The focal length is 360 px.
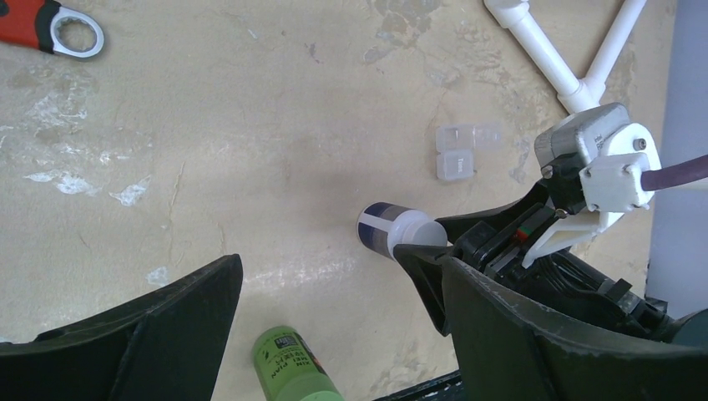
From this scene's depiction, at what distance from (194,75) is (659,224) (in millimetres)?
810

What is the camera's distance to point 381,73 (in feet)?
1.18

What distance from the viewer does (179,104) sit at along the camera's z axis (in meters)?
0.28

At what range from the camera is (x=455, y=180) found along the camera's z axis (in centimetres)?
41.8

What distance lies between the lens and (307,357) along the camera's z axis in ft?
0.97

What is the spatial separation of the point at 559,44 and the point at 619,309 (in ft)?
1.35

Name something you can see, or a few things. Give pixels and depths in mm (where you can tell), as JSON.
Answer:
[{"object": "clear case", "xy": [462, 152]}, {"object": "red wrench", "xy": [51, 28], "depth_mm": 234}]

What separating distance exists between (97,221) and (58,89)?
3.77 inches

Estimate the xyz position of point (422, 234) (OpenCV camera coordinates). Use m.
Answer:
(0.053, 0.026, 0.297)

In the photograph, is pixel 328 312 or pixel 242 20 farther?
pixel 328 312

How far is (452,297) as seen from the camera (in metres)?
0.13

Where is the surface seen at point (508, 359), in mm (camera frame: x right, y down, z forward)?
(35, 37, 84)

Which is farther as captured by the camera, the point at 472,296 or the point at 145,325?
the point at 472,296

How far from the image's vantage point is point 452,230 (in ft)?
1.00

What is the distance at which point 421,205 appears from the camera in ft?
1.32

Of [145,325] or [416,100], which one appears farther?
[416,100]

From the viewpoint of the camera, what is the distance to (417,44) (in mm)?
374

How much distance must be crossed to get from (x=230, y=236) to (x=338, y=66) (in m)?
0.18
